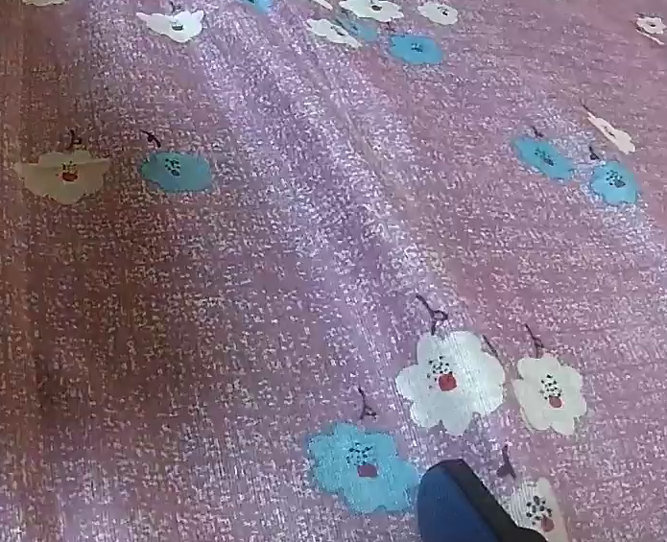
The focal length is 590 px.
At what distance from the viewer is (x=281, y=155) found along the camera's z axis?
17.2 cm

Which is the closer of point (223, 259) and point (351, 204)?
point (223, 259)

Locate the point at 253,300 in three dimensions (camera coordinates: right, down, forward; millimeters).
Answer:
(-19, 7, 138)

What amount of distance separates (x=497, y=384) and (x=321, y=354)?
1.75 inches

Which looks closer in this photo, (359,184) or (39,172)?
(39,172)

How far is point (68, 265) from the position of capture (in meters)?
0.132

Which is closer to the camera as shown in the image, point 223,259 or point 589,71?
point 223,259

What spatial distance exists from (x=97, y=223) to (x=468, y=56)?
17.4cm

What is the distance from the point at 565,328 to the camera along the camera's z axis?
15.6cm

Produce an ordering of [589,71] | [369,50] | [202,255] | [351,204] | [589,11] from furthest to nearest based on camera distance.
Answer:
[589,11], [589,71], [369,50], [351,204], [202,255]

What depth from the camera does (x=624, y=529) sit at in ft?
0.399

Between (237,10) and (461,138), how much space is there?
103 millimetres

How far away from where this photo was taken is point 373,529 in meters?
0.111

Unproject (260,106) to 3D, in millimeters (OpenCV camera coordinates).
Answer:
(-22, -53, 184)

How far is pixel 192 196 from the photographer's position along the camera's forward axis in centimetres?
15.5

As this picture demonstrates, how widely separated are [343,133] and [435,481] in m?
0.112

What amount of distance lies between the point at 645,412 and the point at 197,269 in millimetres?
127

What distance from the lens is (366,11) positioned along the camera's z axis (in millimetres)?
244

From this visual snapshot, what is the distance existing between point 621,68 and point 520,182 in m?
0.152

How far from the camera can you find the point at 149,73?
186 millimetres

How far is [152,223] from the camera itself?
14.6 centimetres

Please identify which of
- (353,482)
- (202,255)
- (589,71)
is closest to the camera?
(353,482)

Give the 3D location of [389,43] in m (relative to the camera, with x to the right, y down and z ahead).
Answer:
(0.027, -0.091, 0.230)
